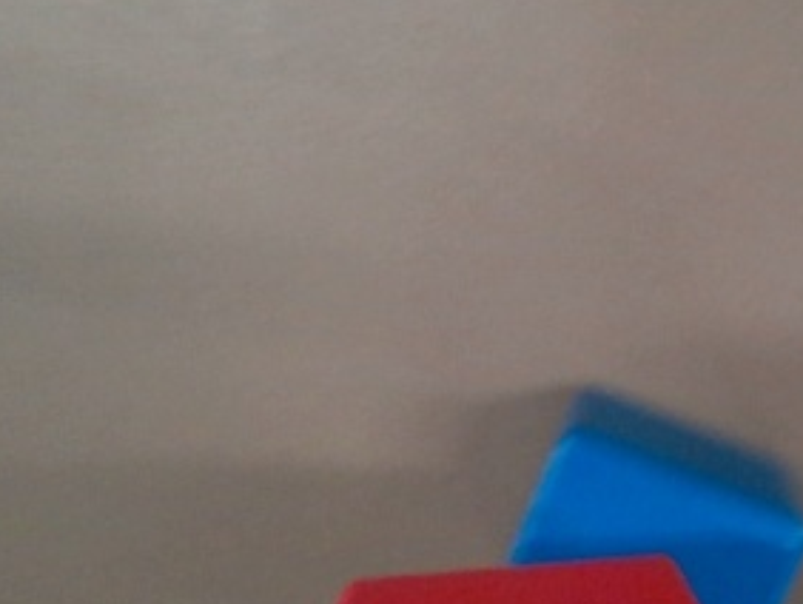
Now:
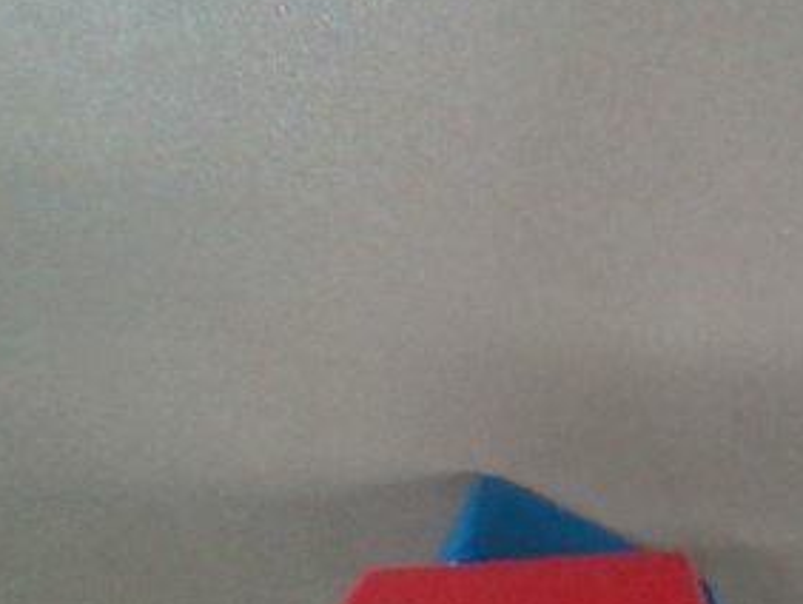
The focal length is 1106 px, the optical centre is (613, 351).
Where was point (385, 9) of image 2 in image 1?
out of view
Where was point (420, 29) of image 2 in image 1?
[499, 13]
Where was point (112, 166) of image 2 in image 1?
[258, 150]
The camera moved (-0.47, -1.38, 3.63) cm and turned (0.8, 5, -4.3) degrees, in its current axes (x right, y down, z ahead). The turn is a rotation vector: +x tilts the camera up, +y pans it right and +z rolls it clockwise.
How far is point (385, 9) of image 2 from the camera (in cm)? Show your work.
Same point in image 1: out of view, so can't triangulate
Depth ~ 19.6 cm
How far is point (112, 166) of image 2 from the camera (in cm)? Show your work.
Same point in image 1: (258, 150)
Lens distortion: small
Corrected for the turn = (258, 150) rotated by (-0.8, -5, 4.3) degrees = (166, 129)
Disparity in x = 166 - 112 = 54 px
Pixels from centre = 166 - 613 = -447 px
Depth = (focal length * move right - pixels from centre * move ahead) / disparity = (1106 * (-0.47) - (-447) * 3.63) / 54 = (-519.82 - (-1622.61)) / 54 = 1102.79 / 54 = 20.4 cm
